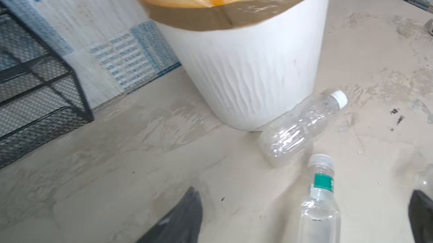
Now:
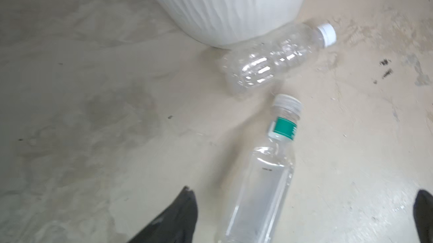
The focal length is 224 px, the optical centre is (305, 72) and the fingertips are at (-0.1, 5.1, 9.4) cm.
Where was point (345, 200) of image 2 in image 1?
out of view
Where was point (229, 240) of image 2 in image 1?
out of view
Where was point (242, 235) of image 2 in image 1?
out of view
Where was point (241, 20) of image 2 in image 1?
[275, 100]
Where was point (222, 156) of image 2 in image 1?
[272, 227]
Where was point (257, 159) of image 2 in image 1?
[305, 215]
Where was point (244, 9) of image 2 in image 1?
[277, 90]
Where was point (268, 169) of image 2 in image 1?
[317, 219]
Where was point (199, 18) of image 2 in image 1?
[245, 106]
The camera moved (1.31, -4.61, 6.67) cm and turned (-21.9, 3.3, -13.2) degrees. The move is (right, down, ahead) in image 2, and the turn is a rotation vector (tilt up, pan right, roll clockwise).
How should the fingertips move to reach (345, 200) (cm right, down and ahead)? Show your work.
Match in image 1: out of view, so can't triangulate
Depth by eye ~ 29.8 cm
Right of the camera ~ 5.3 cm
Down from the camera ~ 16.0 cm
From the fingertips = (right, down, depth) - fingertips = (5.3, 16.0, 29.8) - (-0.1, 5.1, 9.4) = (5.4, 10.9, 20.4) cm
Between the fingers? no
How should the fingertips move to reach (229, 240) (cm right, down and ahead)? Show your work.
Match in image 1: out of view, so can't triangulate
Depth by eye ~ 21.2 cm
Right of the camera ~ -7.2 cm
Down from the camera ~ 14.9 cm
From the fingertips = (right, down, depth) - fingertips = (-7.2, 14.9, 21.2) - (-0.1, 5.1, 9.4) = (-7.1, 9.8, 11.8) cm
Between the fingers? no
